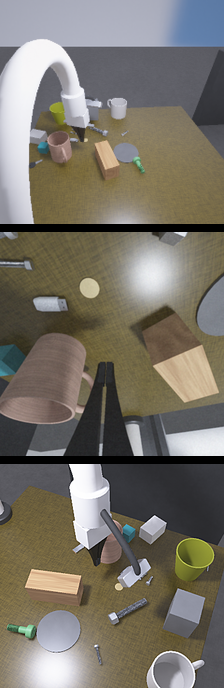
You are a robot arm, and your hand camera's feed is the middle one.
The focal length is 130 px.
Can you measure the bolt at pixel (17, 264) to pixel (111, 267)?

0.088m

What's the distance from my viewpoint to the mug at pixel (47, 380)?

0.132m

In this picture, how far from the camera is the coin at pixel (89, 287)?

0.143m

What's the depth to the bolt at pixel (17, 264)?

0.124m

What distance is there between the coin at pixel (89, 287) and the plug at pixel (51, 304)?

0.048m

